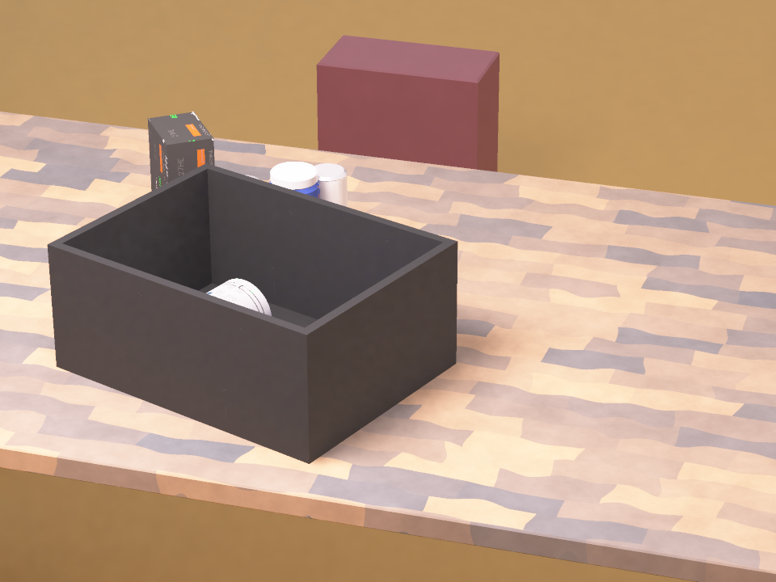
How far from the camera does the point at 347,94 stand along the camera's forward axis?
4.828 meters

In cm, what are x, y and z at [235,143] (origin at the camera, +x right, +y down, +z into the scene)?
(-23.0, -22.3, 361.3)

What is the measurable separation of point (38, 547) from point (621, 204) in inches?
52.94

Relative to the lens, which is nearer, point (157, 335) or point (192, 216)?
point (157, 335)

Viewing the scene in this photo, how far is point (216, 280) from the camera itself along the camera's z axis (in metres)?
3.183

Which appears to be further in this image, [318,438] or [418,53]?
[418,53]

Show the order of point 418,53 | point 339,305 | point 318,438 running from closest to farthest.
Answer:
point 318,438 < point 339,305 < point 418,53

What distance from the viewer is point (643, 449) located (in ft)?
9.219

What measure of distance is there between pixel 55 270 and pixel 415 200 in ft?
2.240

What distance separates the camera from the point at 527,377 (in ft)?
9.723

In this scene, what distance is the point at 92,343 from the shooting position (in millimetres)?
2933

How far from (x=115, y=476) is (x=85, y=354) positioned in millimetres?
220

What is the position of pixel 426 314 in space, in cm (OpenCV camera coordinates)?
(4.7, 2.8, 290.5)

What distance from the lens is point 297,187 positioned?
3.126 meters

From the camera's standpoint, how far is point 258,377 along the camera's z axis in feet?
9.114

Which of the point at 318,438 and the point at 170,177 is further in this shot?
the point at 170,177

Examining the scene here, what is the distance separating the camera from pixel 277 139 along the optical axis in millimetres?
5779

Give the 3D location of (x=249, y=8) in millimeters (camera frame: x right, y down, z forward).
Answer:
(-381, -777, 6586)

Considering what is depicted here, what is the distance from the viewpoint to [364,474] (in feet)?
9.060

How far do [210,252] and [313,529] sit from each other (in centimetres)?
116.8

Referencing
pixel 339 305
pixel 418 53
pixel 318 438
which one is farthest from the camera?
pixel 418 53

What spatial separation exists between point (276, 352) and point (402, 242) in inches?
11.40

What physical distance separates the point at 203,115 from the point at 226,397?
3147mm
